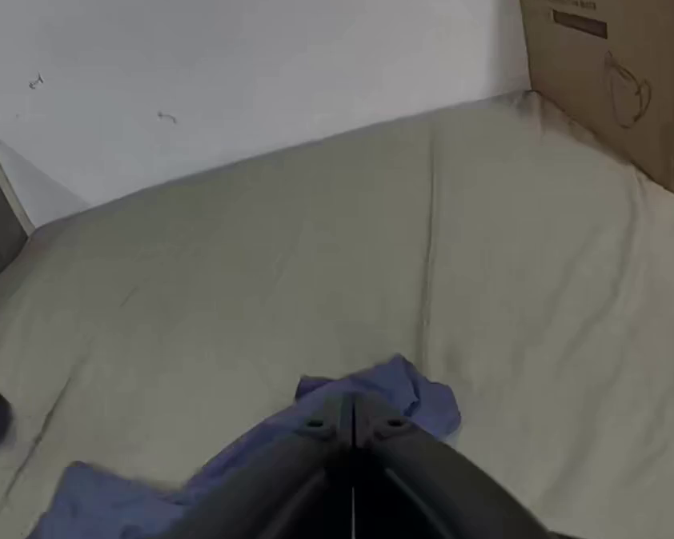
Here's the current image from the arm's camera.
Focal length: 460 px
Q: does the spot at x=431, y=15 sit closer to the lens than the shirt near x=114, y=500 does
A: No.
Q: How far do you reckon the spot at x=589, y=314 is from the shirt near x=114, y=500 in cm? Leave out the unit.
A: 53.3
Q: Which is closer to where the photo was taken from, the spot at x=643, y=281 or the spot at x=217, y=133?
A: spot at x=643, y=281
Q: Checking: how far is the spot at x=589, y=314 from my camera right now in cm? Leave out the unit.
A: 43.9
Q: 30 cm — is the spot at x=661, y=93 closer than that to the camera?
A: No.
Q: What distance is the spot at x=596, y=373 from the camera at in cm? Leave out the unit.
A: 38.3
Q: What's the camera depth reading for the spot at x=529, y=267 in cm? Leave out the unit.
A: 52.4
